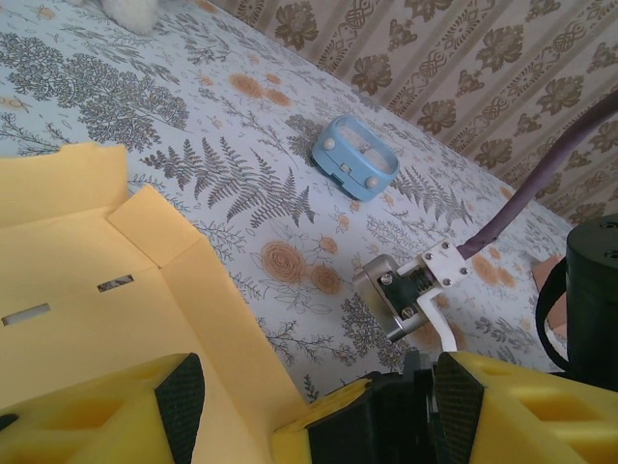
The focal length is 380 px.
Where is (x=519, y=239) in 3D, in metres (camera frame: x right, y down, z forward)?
(0.324, 0.010, 0.585)

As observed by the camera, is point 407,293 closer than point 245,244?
Yes

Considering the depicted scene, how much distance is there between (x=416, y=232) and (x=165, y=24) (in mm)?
375

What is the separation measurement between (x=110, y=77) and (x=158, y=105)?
0.05 meters

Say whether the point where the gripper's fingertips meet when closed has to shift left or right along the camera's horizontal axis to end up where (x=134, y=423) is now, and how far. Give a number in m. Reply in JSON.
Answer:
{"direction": "left", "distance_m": 0.031}

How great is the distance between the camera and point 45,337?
0.624 feet

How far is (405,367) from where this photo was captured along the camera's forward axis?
20.6 cm

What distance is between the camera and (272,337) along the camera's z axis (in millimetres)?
264

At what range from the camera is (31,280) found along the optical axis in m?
0.20

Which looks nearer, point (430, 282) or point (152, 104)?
point (430, 282)

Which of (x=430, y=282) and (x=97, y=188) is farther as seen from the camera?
(x=97, y=188)

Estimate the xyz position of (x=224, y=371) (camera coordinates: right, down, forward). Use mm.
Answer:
(-53, 83, 225)

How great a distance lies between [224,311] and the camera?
231 millimetres

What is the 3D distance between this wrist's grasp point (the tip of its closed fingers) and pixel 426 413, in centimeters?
10.6

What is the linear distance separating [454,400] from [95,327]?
0.20 meters

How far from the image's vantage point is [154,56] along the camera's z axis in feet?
1.25

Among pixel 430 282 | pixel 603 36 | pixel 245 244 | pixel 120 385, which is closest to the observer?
pixel 120 385

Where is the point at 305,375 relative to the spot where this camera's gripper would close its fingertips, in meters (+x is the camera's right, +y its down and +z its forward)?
(-0.006, 0.065, 0.167)

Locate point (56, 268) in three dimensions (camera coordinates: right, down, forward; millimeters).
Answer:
(-145, 20, 211)

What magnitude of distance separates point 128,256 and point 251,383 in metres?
0.11

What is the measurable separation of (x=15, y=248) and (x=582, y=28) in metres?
0.72

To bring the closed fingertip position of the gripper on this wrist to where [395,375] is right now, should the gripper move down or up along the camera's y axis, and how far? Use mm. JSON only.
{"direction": "down", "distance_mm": 42}

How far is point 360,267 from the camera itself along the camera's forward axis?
0.35 metres

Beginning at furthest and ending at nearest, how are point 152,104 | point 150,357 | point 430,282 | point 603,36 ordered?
point 603,36 > point 152,104 > point 150,357 > point 430,282

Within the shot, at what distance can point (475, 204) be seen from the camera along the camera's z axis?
57.7 centimetres

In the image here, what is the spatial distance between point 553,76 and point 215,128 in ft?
1.81

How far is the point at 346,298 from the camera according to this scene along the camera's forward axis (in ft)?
1.06
